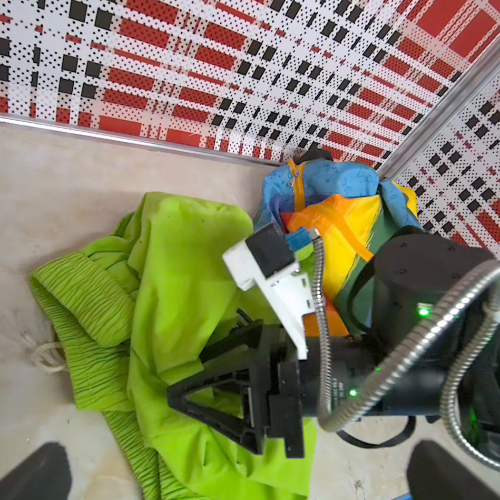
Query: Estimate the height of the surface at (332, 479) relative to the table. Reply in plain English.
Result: It's 0 millimetres up.
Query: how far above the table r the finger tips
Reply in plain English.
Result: The tips are 254 millimetres up.
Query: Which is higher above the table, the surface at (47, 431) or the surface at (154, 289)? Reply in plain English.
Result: It's the surface at (154, 289).
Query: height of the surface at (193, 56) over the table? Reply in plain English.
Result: It's 123 millimetres up.
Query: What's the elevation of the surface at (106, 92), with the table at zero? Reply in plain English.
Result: It's 35 millimetres up.
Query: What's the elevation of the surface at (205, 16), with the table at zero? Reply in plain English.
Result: It's 178 millimetres up.
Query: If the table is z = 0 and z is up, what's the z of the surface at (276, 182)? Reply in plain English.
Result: Its height is 50 millimetres.
